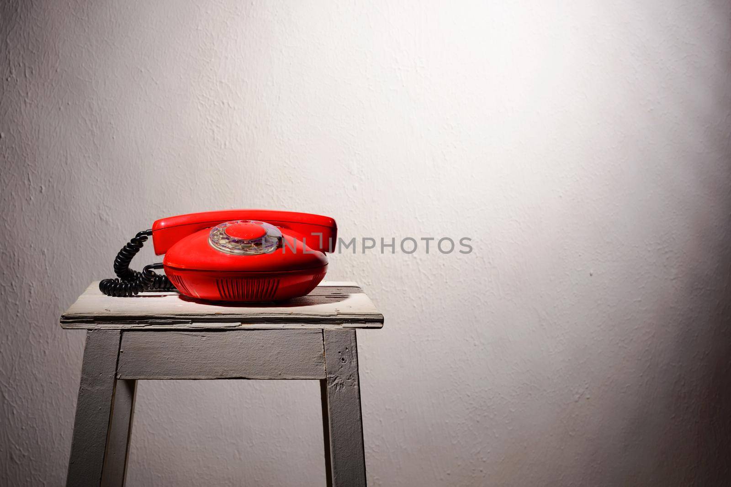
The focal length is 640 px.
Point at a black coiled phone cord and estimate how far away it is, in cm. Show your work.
Position in the image: (134, 277)
Endpoints: (113, 295), (151, 230)
Apparent size = √((151 − 113)² + (295 − 230)²) = 75 px
Physical size ≈ 9.8 cm
Distance = focal length × physical size ÷ apparent size = 640 × 9.8 ÷ 75 = 83.6 cm
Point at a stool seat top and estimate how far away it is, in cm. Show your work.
Position in the image: (225, 314)
Endpoints: (60, 316), (381, 314)
Apparent size = √((381 − 60)² + (316 − 314)²) = 321 px
Physical size ≈ 35.2 cm
Distance = focal length × physical size ÷ apparent size = 640 × 35.2 ÷ 321 = 70.2 cm
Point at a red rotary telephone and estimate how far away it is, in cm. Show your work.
Position in the image: (230, 255)
Endpoints: (101, 282), (333, 247)
Apparent size = √((333 − 101)² + (282 − 247)²) = 235 px
Physical size ≈ 27.4 cm
Distance = focal length × physical size ÷ apparent size = 640 × 27.4 ÷ 235 = 74.6 cm
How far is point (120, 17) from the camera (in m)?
1.065
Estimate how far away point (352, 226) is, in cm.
111.8
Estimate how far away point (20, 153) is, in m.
1.047
